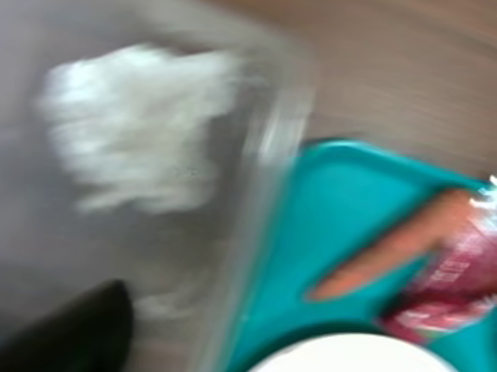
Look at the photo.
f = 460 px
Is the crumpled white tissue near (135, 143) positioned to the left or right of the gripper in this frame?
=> Left
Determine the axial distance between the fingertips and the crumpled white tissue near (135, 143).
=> 18.6 centimetres
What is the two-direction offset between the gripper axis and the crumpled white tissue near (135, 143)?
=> Left by 11.3 centimetres and down by 5.6 centimetres
